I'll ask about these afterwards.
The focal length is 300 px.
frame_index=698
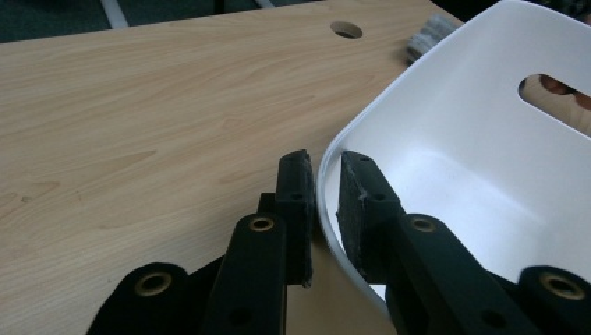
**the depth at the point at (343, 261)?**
8.4 centimeters

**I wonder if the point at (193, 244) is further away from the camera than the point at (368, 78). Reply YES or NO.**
NO

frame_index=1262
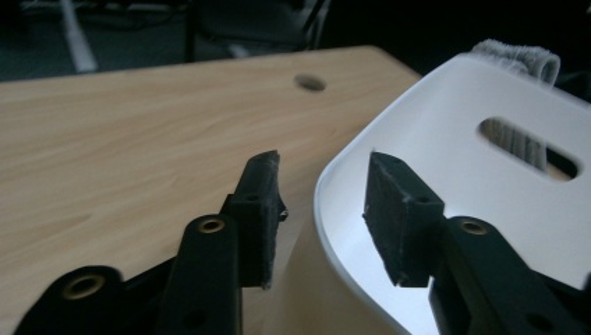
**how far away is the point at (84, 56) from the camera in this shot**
133.5 centimeters

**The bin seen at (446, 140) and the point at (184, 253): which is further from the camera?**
The bin seen at (446, 140)

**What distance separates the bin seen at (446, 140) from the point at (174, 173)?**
24.7 centimeters

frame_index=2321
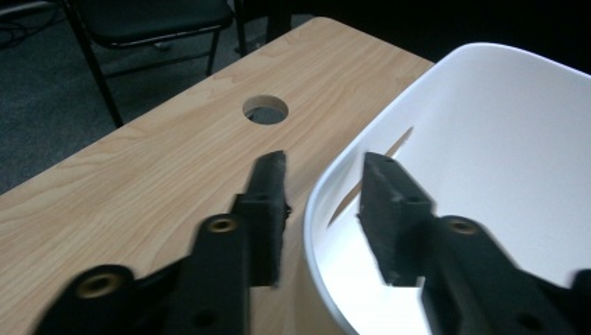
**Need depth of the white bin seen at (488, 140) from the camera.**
21.0 centimeters

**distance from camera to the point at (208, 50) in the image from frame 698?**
35.9 centimeters

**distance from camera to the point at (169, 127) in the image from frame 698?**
27.9 centimeters

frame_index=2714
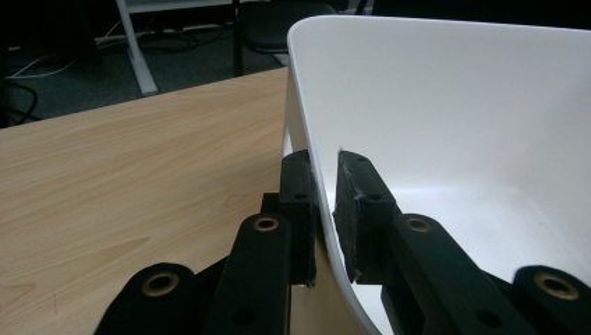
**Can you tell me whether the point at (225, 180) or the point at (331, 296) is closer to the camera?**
The point at (331, 296)

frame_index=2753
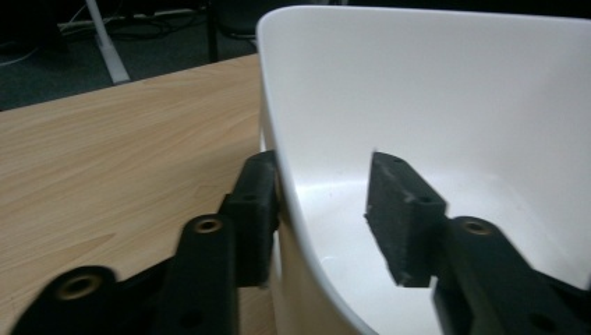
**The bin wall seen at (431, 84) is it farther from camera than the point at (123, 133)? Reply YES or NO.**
NO

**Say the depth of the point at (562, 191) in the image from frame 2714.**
24.5 centimeters

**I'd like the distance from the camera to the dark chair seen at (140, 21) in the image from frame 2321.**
75.3 centimeters

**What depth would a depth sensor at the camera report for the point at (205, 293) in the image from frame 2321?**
5.3 centimeters

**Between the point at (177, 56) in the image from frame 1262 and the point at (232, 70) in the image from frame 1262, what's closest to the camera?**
The point at (232, 70) in the image from frame 1262

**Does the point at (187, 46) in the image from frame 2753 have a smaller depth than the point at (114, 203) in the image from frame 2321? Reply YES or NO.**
NO

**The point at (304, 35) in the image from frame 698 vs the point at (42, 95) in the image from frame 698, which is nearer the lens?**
The point at (42, 95) in the image from frame 698

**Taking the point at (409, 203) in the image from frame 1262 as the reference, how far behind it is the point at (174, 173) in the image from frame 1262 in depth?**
20.2 centimeters

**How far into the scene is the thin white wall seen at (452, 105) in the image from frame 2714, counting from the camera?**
23.5 centimeters

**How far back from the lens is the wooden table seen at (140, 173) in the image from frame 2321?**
26.0 centimeters

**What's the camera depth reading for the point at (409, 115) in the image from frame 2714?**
23.5 centimeters

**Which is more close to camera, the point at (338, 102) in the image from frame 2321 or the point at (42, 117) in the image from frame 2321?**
The point at (338, 102) in the image from frame 2321

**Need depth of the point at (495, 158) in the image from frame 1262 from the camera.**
25.7 centimeters

